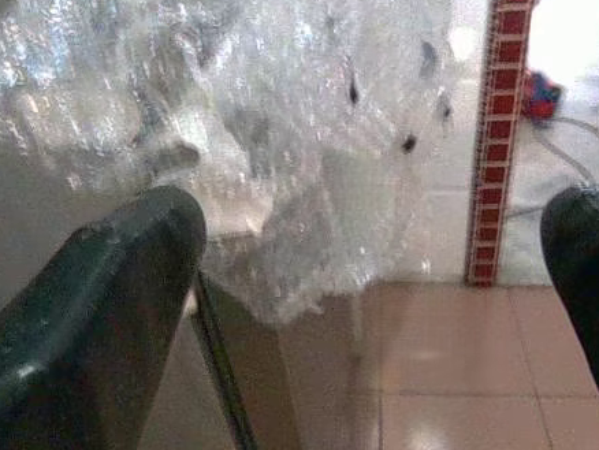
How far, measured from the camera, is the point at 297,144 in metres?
0.293

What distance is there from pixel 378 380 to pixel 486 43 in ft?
2.102

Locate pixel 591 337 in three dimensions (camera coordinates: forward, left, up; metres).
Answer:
(0.084, -0.045, -0.017)

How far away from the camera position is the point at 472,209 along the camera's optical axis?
1.105m

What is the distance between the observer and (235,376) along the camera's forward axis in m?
0.459

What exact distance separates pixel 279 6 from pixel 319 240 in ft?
0.589

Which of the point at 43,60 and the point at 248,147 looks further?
the point at 248,147

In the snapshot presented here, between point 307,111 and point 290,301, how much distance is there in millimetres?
161

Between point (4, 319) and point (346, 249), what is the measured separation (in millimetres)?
397

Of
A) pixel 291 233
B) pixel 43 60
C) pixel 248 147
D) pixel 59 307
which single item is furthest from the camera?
pixel 291 233

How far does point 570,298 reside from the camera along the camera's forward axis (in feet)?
0.296

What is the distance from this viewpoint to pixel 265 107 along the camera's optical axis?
27.1 cm

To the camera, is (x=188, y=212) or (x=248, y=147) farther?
(x=248, y=147)

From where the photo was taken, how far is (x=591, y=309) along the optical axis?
8.3 centimetres

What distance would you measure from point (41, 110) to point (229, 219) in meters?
0.120

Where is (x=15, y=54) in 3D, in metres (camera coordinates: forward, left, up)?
(0.221, 0.111, 0.067)

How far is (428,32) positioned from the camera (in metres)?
0.431

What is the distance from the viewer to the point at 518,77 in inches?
36.49

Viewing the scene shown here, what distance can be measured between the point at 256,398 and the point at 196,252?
15.78 inches

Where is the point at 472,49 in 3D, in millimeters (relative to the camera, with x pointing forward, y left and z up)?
(914, -294, 298)

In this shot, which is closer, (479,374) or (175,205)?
(175,205)

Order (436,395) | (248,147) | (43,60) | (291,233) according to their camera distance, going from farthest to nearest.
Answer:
(436,395) → (291,233) → (248,147) → (43,60)

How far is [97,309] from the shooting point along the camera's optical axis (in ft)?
0.214
